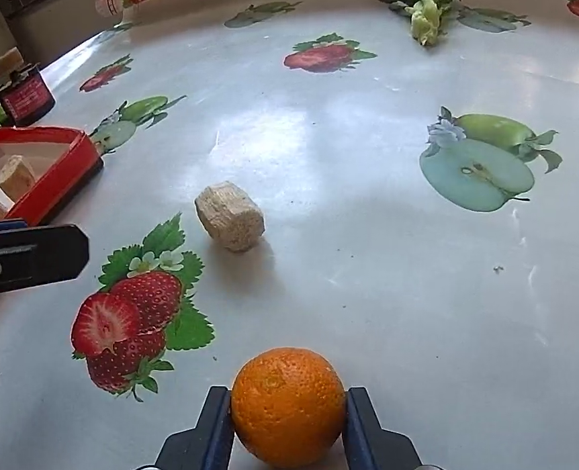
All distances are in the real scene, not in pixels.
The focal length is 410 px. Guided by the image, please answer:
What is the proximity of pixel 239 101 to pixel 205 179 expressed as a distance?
0.090m

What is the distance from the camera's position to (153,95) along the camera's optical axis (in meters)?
0.338

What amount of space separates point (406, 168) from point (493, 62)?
0.536 feet

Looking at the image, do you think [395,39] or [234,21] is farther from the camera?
[234,21]

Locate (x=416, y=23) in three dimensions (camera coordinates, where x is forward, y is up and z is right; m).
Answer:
(0.307, 0.183, 0.106)

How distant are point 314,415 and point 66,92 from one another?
48.9 cm

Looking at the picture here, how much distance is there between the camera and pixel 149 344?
160mm

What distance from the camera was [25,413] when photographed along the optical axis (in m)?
0.146

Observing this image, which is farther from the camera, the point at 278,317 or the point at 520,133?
the point at 520,133

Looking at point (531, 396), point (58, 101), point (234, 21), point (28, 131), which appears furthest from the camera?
point (234, 21)

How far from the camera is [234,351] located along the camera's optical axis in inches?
5.93

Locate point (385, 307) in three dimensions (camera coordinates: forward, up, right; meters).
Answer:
(0.151, -0.027, 0.036)

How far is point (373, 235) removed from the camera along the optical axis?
0.580 ft

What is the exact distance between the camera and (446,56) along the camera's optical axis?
29.2cm

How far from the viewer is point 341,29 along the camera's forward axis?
14.36 inches

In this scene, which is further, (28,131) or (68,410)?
(28,131)

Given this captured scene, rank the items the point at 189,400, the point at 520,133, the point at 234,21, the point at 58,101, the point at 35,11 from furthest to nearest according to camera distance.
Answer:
the point at 35,11
the point at 234,21
the point at 58,101
the point at 520,133
the point at 189,400

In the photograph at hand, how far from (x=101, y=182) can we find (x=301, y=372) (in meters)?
0.211

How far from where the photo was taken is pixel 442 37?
1.045 ft

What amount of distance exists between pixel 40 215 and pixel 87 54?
0.409 m

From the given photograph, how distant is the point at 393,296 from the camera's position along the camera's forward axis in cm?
15.3

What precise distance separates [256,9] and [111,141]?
0.968ft

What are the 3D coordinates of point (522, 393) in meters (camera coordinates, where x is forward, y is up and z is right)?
(0.117, -0.051, 0.080)
